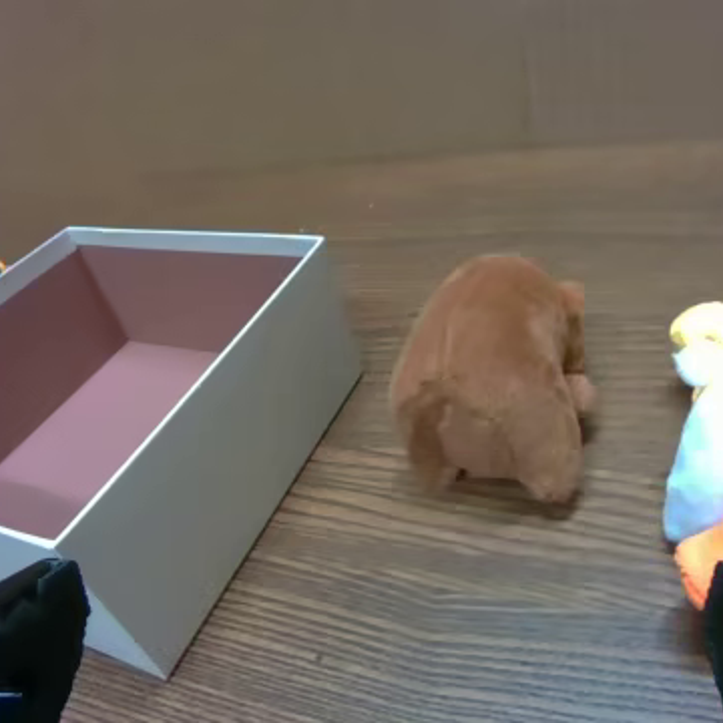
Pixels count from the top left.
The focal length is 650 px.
you're the gripper. is the plush toys at (x=499, y=398) less than 0.09m from your fingertips? Write 1 for yes and 0 for no.

0

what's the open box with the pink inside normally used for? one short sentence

It's normally used for storing or holding things.

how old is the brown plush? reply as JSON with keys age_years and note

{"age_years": null, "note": "can't tell the age from a photo"}

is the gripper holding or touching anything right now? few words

doesn't look like it's holding anything

